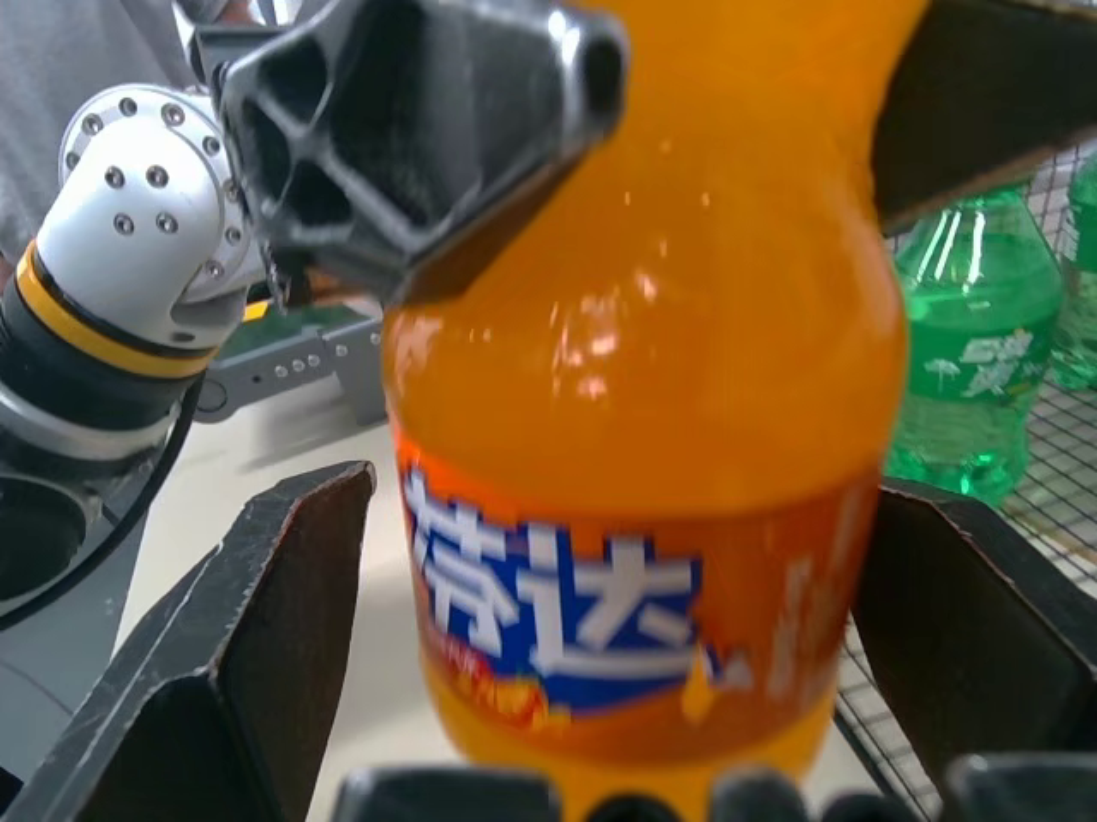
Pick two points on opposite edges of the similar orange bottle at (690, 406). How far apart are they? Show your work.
Physical size ~ 5.3 cm
Opposite edges: (389, 390), (893, 417)
Apparent size = sqrt((893 - 389)**2 + (417 - 390)**2) = 505 px
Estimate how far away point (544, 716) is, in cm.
7.2
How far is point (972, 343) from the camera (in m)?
0.221
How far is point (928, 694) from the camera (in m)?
0.073
